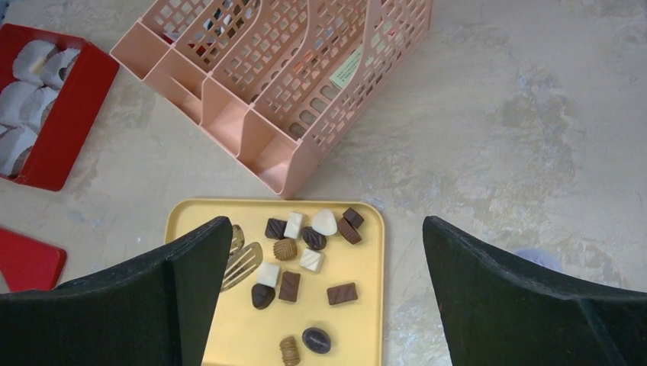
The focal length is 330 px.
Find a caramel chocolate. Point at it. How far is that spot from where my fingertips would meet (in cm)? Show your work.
Where the fingertips would meet: at (326, 222), depth: about 15.0 cm
Caramel chocolate: at (349, 232), depth: about 40.4 cm
Forward = object depth - fingertip depth = 40.4 - 15.0 = 25.4 cm
Right of the fingertips: about 2.5 cm
Down from the fingertips: about 3.9 cm
Total distance = sqrt(forward^2 + right^2 + down^2) = sqrt(25.4^2 + 2.5^2 + 3.9^2) = 25.8 cm
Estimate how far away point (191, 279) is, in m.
0.11
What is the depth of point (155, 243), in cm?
48.2
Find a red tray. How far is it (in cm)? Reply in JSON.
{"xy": [43, 174], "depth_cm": 50.6}
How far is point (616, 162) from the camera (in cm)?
38.5
